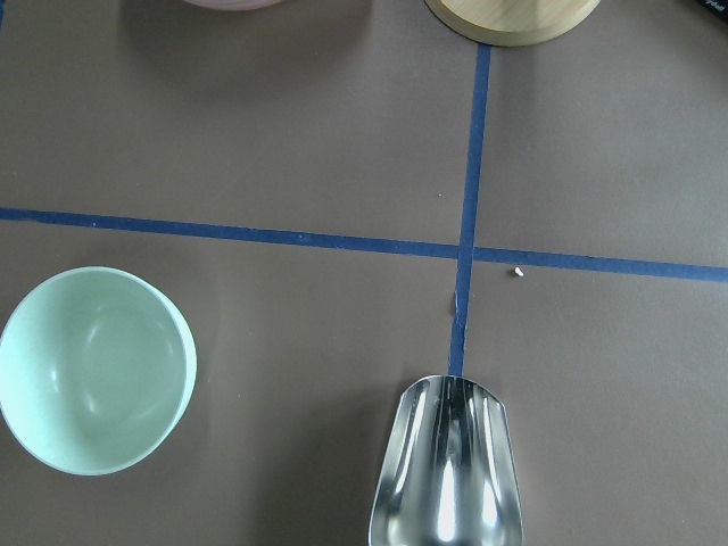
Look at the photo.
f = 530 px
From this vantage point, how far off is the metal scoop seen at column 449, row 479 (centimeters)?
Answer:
approx. 34.7 cm
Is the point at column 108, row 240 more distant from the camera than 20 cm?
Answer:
yes
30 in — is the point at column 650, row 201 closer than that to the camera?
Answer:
yes
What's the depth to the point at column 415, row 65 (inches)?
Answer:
approx. 15.8 in
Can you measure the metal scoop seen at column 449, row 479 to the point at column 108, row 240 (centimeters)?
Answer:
approx. 31.1 cm
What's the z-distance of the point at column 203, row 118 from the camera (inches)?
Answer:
approx. 16.2 in
